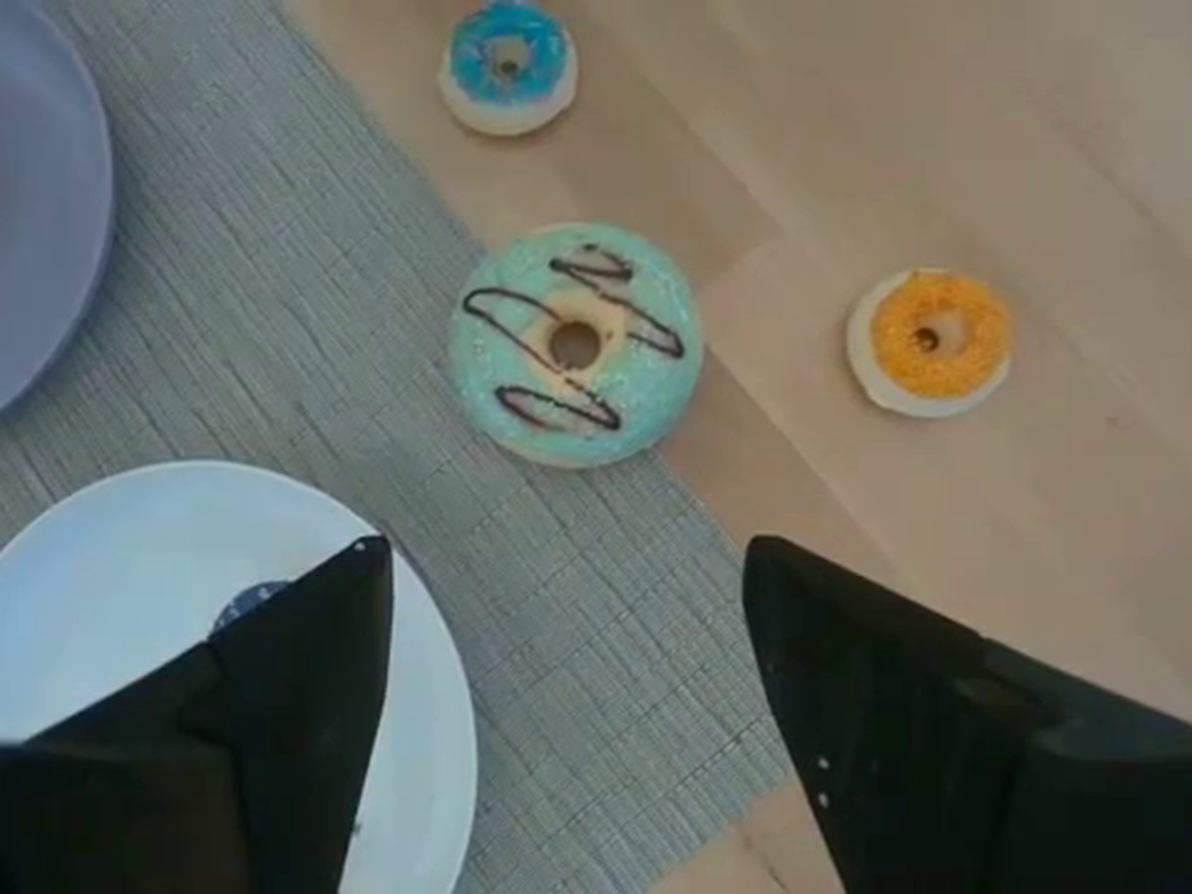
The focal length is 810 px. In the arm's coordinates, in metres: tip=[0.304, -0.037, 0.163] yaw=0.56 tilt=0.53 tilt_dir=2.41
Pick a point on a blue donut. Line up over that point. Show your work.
Blue donut: pixel (505, 63)
Spot straight below the gripper: (619, 576)
Offset right in the image ≈ -0.036 m
Offset up in the image ≈ 0.182 m
Image right, in the arm's axes = (cos(yaw), sin(yaw)) = (cos(0.56), sin(0.56)) = (0.847, 0.531)
Image up, in the arm's axes = (-sin(yaw), cos(yaw)) = (-0.531, 0.847)
Move = offset right × image right + offset up × image up = -0.036 × (0.847, 0.531) + 0.182 × (-0.531, 0.847) = (-0.127, 0.135) m
Goal = tip + move = (0.304, -0.037) + (-0.127, 0.135) = (0.177, 0.098) m
Length of the move = √((-0.127)² + 0.135²) = 0.185 m
Lined up before the move (within 0.02 m)? 0.185 ≥ 0.02, so no
